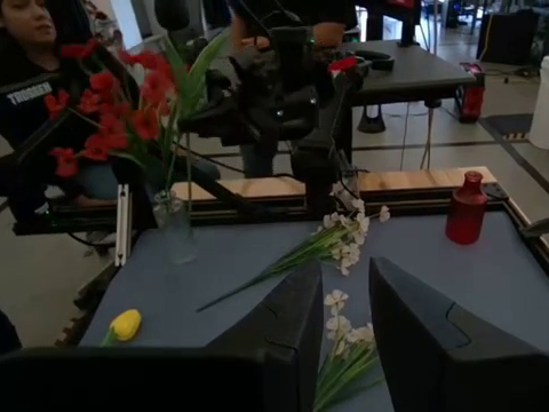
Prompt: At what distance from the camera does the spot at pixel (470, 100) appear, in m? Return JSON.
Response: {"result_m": 3.033}

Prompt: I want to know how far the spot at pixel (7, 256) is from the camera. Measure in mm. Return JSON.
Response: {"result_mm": 2255}

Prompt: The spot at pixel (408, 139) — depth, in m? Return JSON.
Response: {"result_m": 2.859}

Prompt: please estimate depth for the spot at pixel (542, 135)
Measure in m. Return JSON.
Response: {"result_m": 2.570}

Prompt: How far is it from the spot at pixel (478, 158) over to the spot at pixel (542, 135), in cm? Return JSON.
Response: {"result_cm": 54.3}

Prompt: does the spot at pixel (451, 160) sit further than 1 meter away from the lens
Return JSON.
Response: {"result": true}

